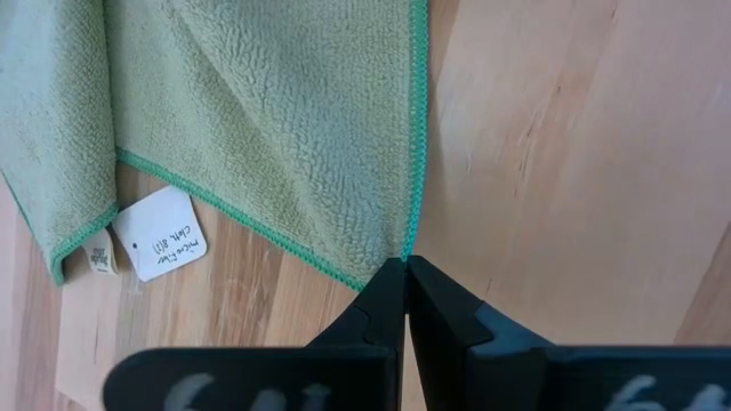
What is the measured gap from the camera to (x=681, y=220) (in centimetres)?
10.4

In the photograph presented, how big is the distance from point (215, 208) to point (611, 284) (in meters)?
0.151

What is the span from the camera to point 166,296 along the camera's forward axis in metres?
0.178

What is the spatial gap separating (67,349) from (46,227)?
81 mm

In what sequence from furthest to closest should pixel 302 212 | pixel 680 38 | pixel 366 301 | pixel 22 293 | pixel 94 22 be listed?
pixel 22 293, pixel 94 22, pixel 302 212, pixel 680 38, pixel 366 301

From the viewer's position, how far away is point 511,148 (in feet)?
0.384

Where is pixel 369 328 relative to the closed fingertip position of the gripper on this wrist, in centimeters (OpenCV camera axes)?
(-1.0, 0.1, -4.5)

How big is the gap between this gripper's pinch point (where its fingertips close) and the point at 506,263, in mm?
37

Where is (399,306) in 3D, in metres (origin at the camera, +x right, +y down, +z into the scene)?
(0.006, 0.019, 0.074)

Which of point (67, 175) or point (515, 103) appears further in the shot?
point (67, 175)

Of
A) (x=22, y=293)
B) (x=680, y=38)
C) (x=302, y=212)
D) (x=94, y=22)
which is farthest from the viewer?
(x=22, y=293)

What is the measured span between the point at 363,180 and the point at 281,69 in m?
0.048

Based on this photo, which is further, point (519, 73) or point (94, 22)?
point (94, 22)

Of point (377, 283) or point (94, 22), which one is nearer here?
point (377, 283)

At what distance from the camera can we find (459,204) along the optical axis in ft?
0.409

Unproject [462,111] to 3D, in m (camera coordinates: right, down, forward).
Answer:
(0.030, -0.032, 0.121)

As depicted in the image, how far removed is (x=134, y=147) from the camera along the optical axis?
0.171 meters

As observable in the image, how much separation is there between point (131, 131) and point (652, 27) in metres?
0.201

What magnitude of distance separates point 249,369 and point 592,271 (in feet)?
0.366

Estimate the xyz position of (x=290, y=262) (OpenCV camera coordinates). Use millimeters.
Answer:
(-32, 21, 151)

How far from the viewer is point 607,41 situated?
105mm

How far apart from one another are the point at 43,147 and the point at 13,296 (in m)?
0.115

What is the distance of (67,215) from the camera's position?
0.561ft

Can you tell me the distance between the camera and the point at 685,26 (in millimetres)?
98

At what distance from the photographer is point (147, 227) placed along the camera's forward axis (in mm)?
177

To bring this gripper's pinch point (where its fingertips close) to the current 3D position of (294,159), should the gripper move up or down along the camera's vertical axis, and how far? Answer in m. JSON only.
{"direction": "up", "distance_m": 0.036}

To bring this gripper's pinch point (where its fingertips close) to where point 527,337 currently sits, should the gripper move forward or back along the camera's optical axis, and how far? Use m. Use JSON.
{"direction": "back", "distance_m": 0.049}
